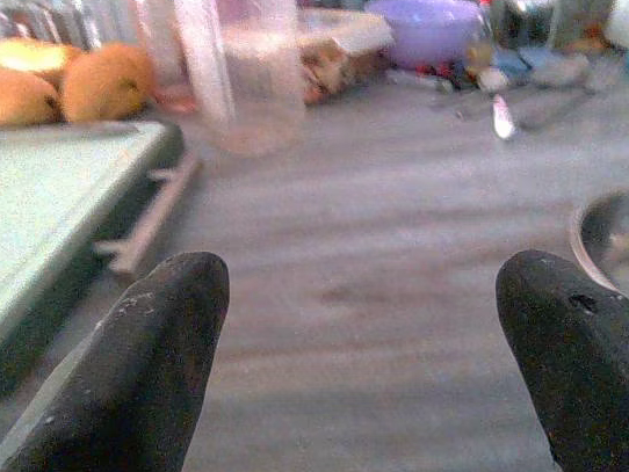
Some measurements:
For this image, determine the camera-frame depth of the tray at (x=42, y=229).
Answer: 26.3 centimeters
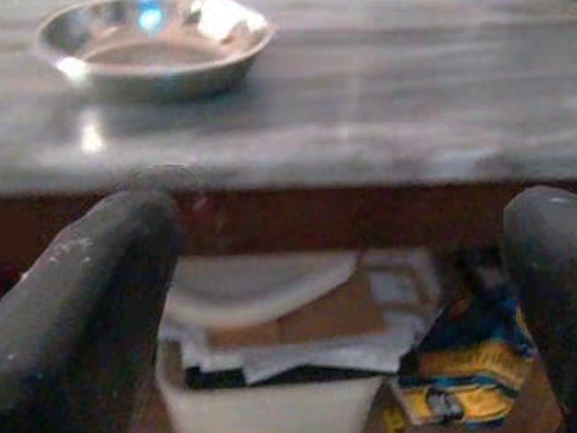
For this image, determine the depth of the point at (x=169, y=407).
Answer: 78.9 centimeters
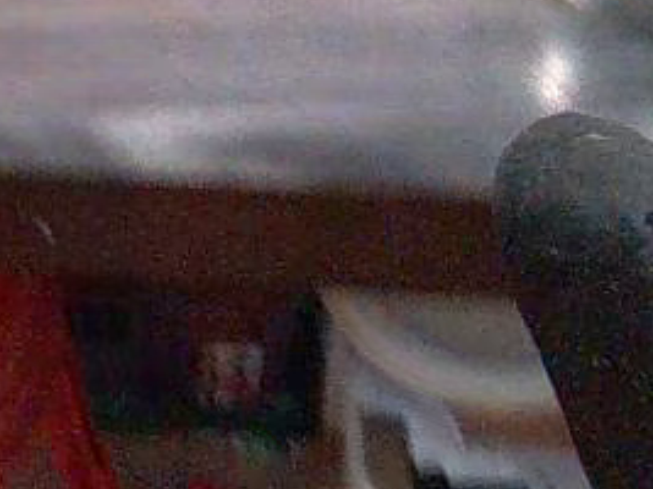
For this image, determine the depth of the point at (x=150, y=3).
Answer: 32.7 centimeters
